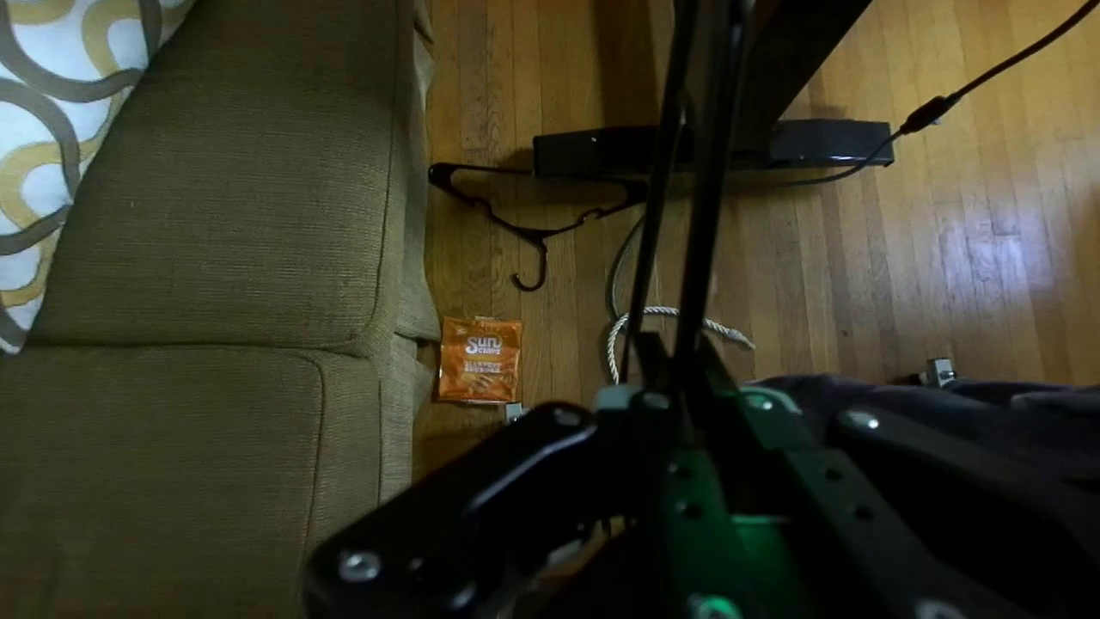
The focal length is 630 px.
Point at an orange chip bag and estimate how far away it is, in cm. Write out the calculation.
Position in the image: (480, 360)
Endpoints: (477, 402), (481, 317)
Apparent span = √((481 - 477)² + (402 - 317)²) = 85 px
Physical span ≈ 15.7 cm
Depth = focal length · physical span / apparent span = 630 · 15.7 / 85 = 116.4 cm
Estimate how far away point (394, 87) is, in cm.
76.5
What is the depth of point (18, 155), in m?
0.60
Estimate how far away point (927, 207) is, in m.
1.26
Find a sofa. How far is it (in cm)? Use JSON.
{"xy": [215, 258], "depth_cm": 68.5}
